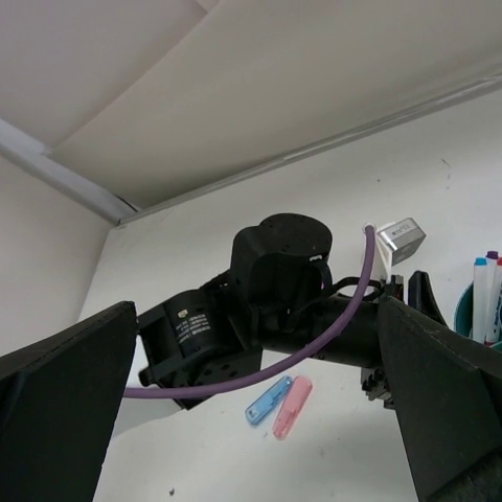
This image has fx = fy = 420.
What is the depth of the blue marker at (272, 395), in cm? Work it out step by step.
Real size ~ 8.5 cm
Opposite edges: (248, 420), (291, 377)
Size in the image = sqrt((291 - 248)**2 + (420 - 377)**2) = 61 px
Distance = focal length * real size / size in the image = 420 * 8.5 / 61 = 58.5 cm
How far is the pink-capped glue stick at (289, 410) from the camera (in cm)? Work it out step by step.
Real size ~ 8.8 cm
Opposite edges: (276, 437), (306, 378)
Size in the image = sqrt((306 - 276)**2 + (437 - 378)**2) = 66 px
Distance = focal length * real size / size in the image = 420 * 8.8 / 66 = 56.0 cm
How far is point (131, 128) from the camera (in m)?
0.857
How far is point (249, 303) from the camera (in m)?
0.304
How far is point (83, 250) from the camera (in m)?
1.030
